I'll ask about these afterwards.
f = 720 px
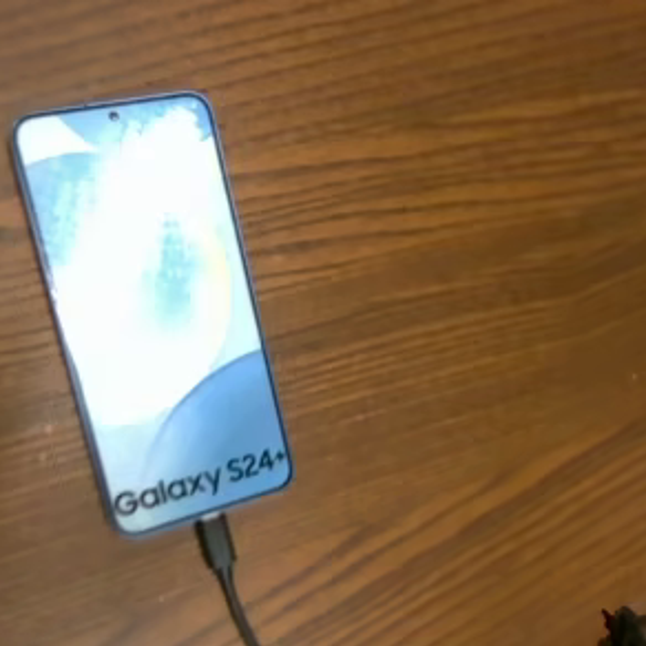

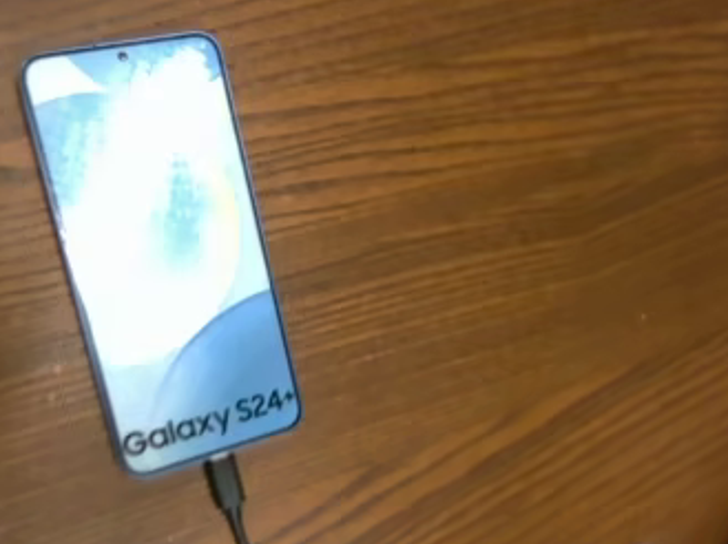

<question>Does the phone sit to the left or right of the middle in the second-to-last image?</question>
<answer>left</answer>
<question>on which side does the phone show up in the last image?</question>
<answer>left</answer>
